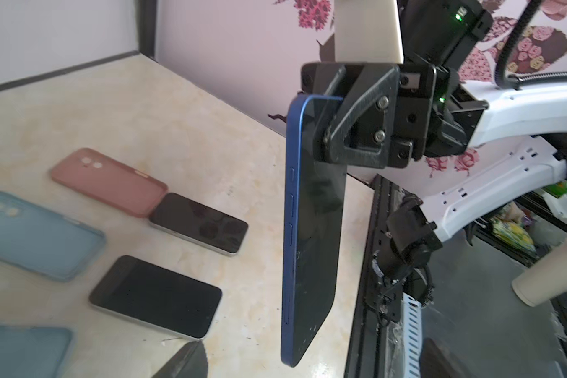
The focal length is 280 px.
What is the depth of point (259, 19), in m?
0.69
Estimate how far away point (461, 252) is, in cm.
72.6
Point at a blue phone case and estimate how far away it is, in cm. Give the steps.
Pixel: (0, 226)
Opposite edges: (10, 263), (33, 203)
Size in the image = √((33 − 10)² + (263 − 203)²) = 64 px
Physical size ≈ 8.1 cm
Depth = focal length × physical size ÷ size in the image = 280 × 8.1 ÷ 64 = 35.4 cm
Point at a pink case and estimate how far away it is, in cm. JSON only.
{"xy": [89, 172], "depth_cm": 44.7}
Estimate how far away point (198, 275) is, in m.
0.41
